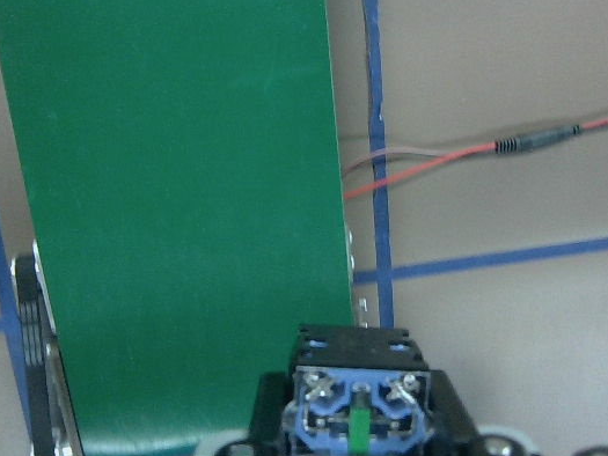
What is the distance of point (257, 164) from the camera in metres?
0.266

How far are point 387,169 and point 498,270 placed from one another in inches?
4.29

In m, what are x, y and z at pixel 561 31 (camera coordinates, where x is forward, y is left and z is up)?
(0.337, -0.164, 0.126)

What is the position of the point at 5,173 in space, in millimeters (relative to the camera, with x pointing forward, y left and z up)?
(317, 175, 32)

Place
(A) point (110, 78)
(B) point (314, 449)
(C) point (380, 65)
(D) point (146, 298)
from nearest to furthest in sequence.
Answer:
1. (B) point (314, 449)
2. (A) point (110, 78)
3. (D) point (146, 298)
4. (C) point (380, 65)

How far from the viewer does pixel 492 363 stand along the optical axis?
39.1cm

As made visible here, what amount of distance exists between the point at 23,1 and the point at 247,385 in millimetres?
214

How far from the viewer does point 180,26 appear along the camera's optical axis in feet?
0.803

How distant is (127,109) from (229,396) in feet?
0.517

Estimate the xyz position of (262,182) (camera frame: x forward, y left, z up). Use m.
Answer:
(0.268, 0.021, 0.023)

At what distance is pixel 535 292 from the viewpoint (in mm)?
381

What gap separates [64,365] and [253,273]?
10.5cm

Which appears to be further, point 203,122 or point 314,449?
point 203,122

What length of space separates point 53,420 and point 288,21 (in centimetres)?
23.8

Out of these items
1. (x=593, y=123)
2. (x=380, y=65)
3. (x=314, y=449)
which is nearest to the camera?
(x=314, y=449)

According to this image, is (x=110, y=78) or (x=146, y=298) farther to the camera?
(x=146, y=298)

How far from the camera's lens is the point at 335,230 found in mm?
279

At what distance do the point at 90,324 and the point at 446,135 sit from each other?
23.7 cm

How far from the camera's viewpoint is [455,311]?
0.377 meters

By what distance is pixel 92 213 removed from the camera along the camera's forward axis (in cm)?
26.0

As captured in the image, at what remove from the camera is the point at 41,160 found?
0.250 metres

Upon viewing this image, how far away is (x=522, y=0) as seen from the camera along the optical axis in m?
0.329

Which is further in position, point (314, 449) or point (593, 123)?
point (593, 123)
